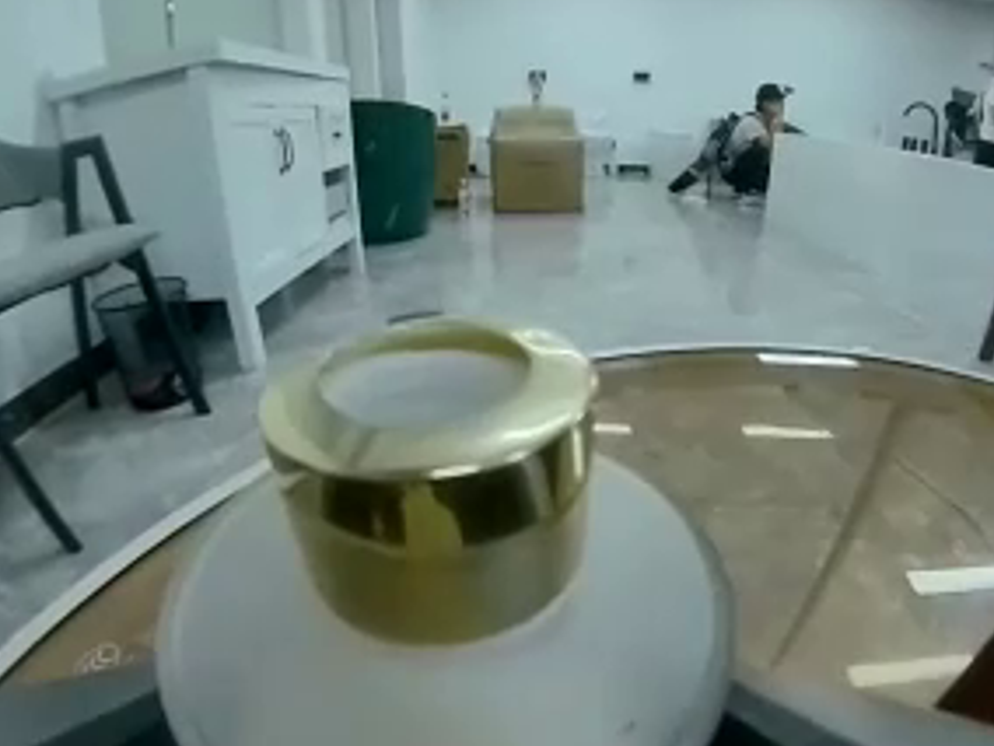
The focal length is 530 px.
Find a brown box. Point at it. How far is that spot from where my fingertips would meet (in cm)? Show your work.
Where the fingertips would meet: at (430, 633), depth ~ 10.7 cm
Brown box: at (537, 145), depth ~ 307.1 cm
Ahead = object depth - fingertip depth = 307.1 - 10.7 = 296.4 cm
Right of the fingertips ~ 46.2 cm
Down from the fingertips ~ -152.4 cm
Total distance = sqrt(ahead**2 + right**2 + down**2) = sqrt(296.4**2 + 46.2**2 + (-152.4)**2) = 336.5 cm
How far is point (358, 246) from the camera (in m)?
2.12
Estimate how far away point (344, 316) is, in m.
1.66
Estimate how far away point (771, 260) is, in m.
2.20
